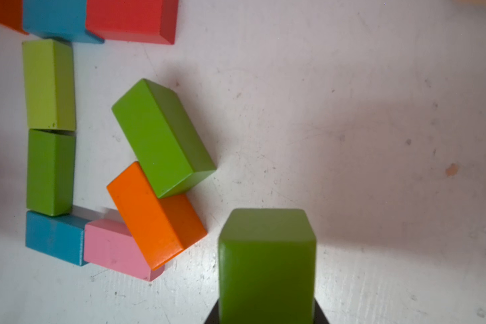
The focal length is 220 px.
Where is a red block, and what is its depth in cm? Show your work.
Position in the image: (132, 10)
Edge pixels: (86, 8), (176, 14)
Size in the image = √((176 - 86)² + (14 - 8)²) = 90 px
Actual size ≈ 6.2 cm
Depth = focal length × actual size / size in the image = 220 × 6.2 / 90 = 15.2 cm
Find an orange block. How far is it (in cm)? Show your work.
Position in the image: (164, 225)
Edge pixels: (130, 165), (180, 252)
Size in the image = √((180 - 130)² + (252 - 165)²) = 100 px
Actual size ≈ 5.9 cm
Depth = focal length × actual size / size in the image = 220 × 5.9 / 100 = 13.0 cm
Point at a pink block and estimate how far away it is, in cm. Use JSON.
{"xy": [112, 251], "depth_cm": 16.5}
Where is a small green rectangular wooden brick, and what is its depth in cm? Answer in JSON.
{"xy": [48, 60], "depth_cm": 16.4}
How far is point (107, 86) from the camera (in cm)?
17.1
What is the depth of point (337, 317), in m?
0.15
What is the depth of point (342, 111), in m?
0.13
